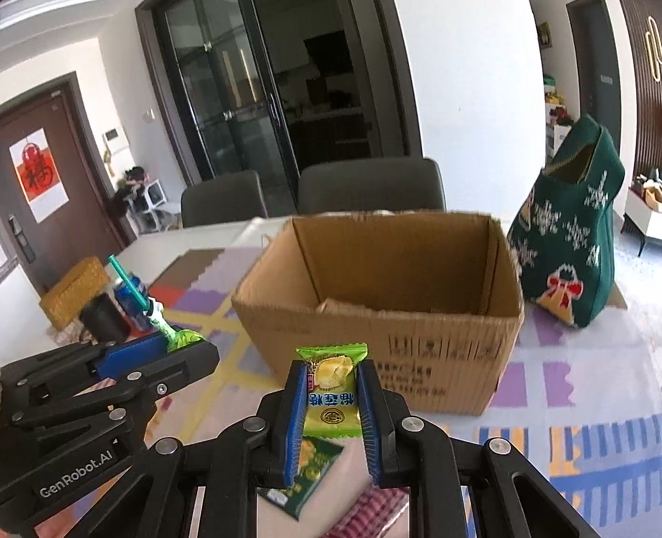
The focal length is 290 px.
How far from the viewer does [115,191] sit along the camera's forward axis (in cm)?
179.5

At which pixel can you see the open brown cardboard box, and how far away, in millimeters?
(375,343), 211 millimeters

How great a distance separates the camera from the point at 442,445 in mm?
61

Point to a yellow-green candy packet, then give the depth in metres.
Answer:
[331, 390], 0.104 metres

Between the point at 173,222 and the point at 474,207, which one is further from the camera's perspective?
the point at 173,222

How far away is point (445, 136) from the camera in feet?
3.811

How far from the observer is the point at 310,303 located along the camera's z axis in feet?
1.296

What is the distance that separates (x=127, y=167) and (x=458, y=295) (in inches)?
98.26

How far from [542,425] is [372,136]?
1615 mm

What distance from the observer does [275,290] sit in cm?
31.2

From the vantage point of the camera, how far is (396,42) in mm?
960

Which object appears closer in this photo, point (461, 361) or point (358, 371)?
point (358, 371)

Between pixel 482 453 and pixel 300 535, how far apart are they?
0.237 meters

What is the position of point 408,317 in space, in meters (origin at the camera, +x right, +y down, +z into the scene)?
(0.051, 0.031, 0.185)

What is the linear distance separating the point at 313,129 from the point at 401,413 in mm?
3658

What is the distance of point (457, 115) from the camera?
1.081 m

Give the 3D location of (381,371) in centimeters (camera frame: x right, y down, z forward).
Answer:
(4.3, 8.6, 23.4)

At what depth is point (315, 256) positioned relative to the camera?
37.1 cm

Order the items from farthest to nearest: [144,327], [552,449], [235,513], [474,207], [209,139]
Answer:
[209,139], [474,207], [144,327], [552,449], [235,513]
